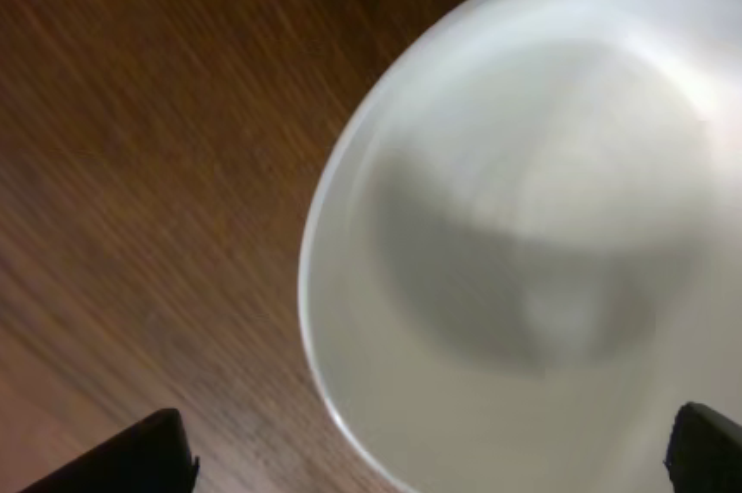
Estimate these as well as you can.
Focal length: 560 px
Input: Q: how far are the fingertips from the bowl located at 625,212?
a) 9 centimetres b) 2 centimetres c) 4 centimetres
Output: a
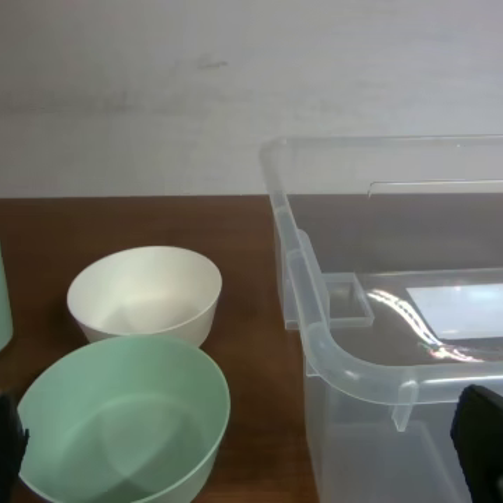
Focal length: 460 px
Input: Q: how far are the fingertips from the bowl located at 147,292?
a) 17 centimetres b) 62 centimetres c) 32 centimetres
Output: c
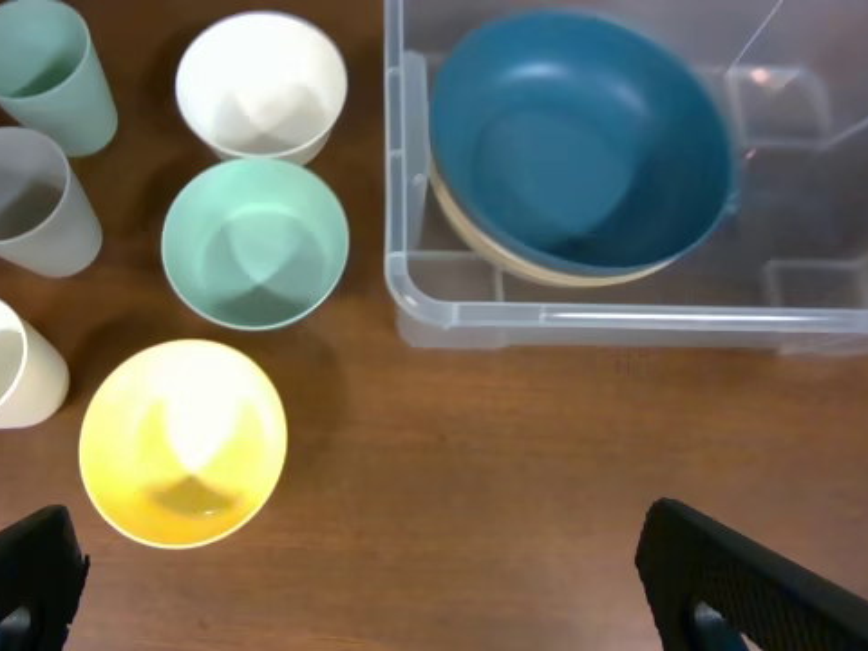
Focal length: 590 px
Input: Q: how far are the fingertips from the bowl located at 181,433?
a) 51 centimetres b) 32 centimetres
Output: b
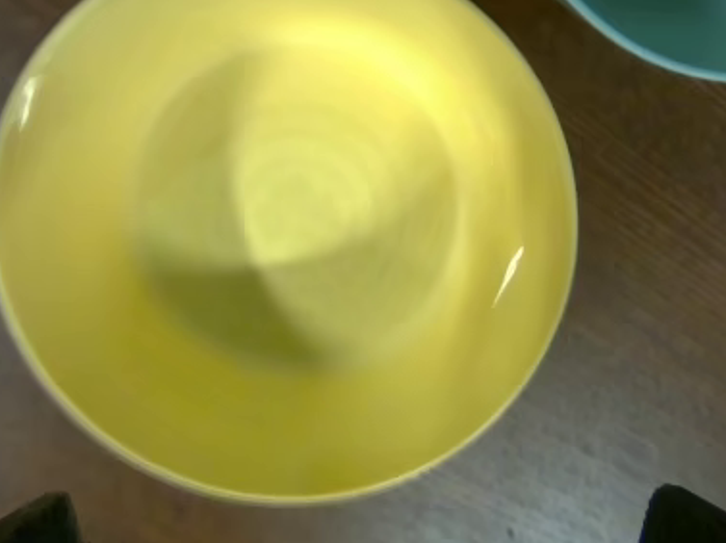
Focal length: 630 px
Input: Q: how far are the fingertips from the bowl located at 280,220?
a) 10 centimetres b) 86 centimetres c) 42 centimetres d) 20 centimetres
Output: a
